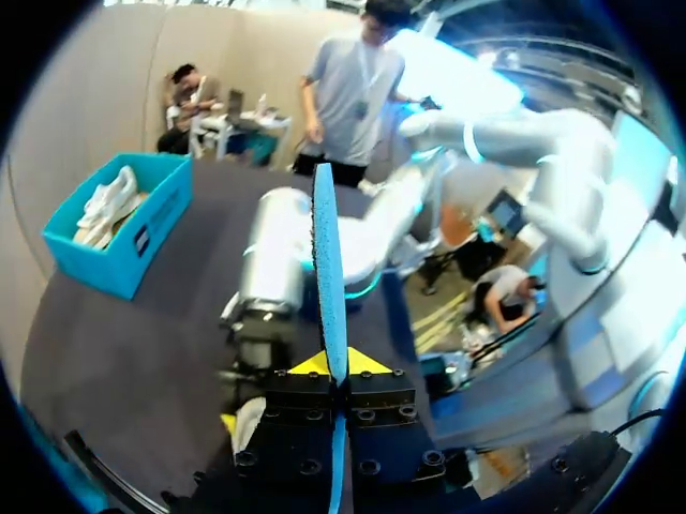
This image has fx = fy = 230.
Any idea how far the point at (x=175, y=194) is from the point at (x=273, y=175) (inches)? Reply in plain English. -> A straight line from the point at (x=175, y=194) to the point at (x=273, y=175) would be 17.1 inches long.
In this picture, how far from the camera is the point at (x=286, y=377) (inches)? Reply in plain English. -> The point at (x=286, y=377) lies at roughly 3.3 inches from the camera.
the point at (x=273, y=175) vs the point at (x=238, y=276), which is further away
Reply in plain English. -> Between the point at (x=273, y=175) and the point at (x=238, y=276), the greater distance from the camera belongs to the point at (x=273, y=175).
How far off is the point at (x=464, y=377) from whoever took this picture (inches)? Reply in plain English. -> Along the camera's viewing axis, the point at (x=464, y=377) is 35.7 inches out.
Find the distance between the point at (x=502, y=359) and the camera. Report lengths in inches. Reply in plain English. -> The distance from the camera to the point at (x=502, y=359) is 21.9 inches.
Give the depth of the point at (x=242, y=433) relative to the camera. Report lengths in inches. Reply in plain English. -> The point at (x=242, y=433) has a depth from the camera of 8.2 inches.
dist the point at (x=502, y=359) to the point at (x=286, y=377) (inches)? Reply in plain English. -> Going straight from the point at (x=502, y=359) to the point at (x=286, y=377) covers 30.4 inches.
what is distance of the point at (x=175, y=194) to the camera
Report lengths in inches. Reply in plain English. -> In this image, the depth of the point at (x=175, y=194) is roughly 17.1 inches.
